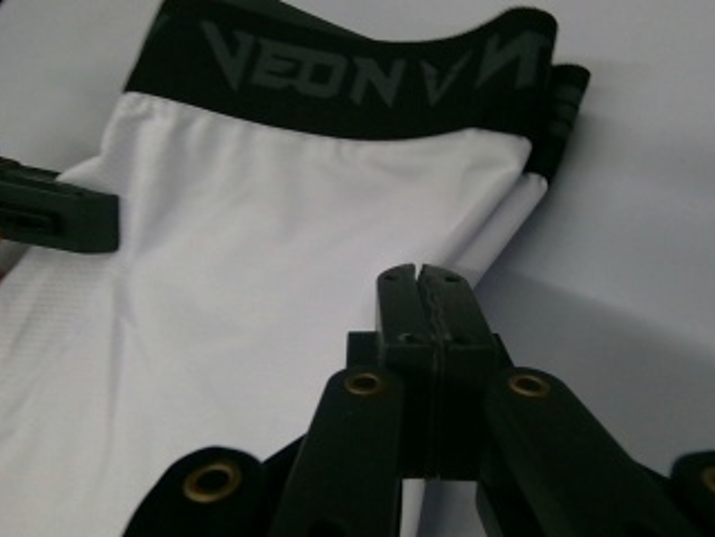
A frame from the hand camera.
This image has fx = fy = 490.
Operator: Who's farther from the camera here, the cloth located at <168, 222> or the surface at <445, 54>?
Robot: The cloth located at <168, 222>.
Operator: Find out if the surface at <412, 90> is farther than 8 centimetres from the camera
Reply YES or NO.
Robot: YES.
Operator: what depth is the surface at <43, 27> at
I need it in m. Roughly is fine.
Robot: 0.39 metres.
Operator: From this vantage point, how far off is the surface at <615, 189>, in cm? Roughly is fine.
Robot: 12 centimetres.
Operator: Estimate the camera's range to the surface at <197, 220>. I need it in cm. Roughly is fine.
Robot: 17 centimetres.
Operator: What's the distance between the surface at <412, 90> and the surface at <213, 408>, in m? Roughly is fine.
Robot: 0.11 metres.
